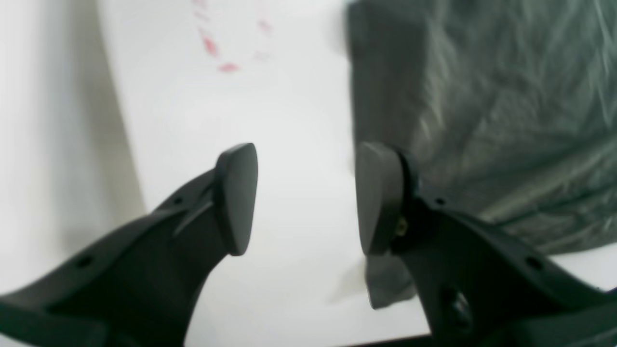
Depth comparison between the spot at (x=532, y=198) and the spot at (x=398, y=316): which is farther? The spot at (x=398, y=316).
Depth comparison between the spot at (x=71, y=144) and the spot at (x=554, y=159): which is farther? The spot at (x=71, y=144).
Depth comparison between the spot at (x=499, y=195) and the spot at (x=117, y=140): which is farther? The spot at (x=117, y=140).
What depth does the camera see the spot at (x=301, y=226) at, in cm? No need to be exact. Write numbers in words. Thirty-one centimetres.
